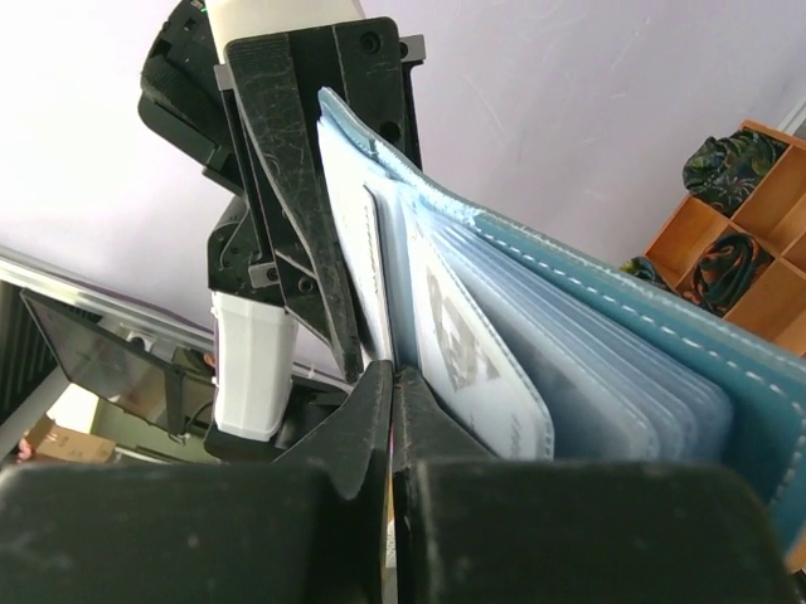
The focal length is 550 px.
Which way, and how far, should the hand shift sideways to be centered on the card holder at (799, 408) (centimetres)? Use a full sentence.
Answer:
Centering the tool tip on the card holder at (799, 408) calls for a sideways translation of 4.7 centimetres right.
